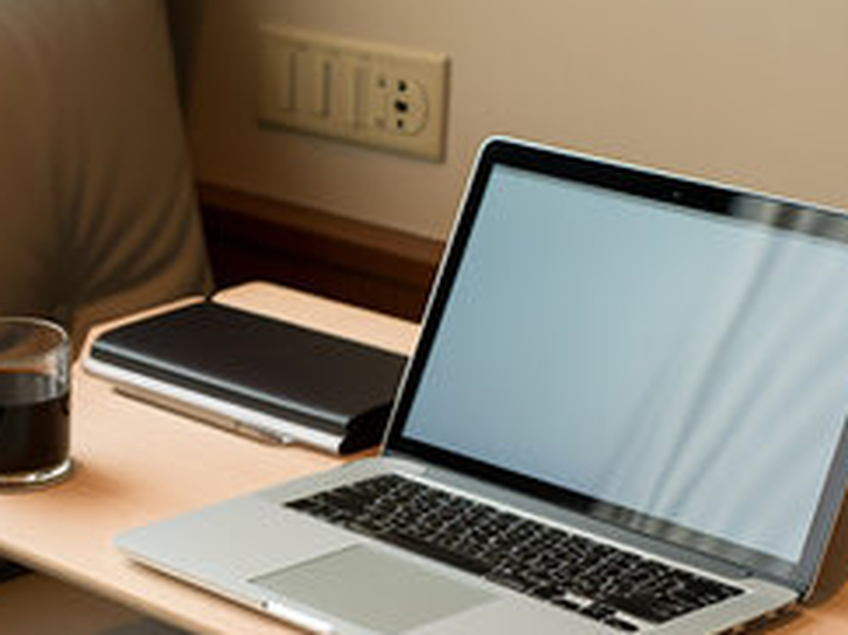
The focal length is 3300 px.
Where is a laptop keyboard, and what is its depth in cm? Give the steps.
Location: (518, 553)
Edges: (287, 504), (734, 594)
Size in the image = √((734 − 287)² + (594 − 504)²) = 456 px
True size ≈ 23.3 cm
Depth = focal length × true size / size in the image = 3300 × 23.3 / 456 = 168.6 cm
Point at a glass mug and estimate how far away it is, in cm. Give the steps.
Location: (8, 402)
Edges: (5, 319), (8, 490)
Size in the image = √((8 − 5)² + (490 − 319)²) = 171 px
True size ≈ 9.0 cm
Depth = focal length × true size / size in the image = 3300 × 9.0 / 171 = 173.7 cm
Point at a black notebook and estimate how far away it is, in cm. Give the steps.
Location: (253, 375)
Edges: (95, 343), (392, 399)
Size in the image = √((392 − 95)² + (399 − 343)²) = 302 px
True size ≈ 17.1 cm
Depth = focal length × true size / size in the image = 3300 × 17.1 / 302 = 186.9 cm
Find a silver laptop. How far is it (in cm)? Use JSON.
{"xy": [584, 434], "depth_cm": 174.4}
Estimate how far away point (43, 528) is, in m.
1.709
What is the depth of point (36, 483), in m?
1.755
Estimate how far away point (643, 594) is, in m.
1.643
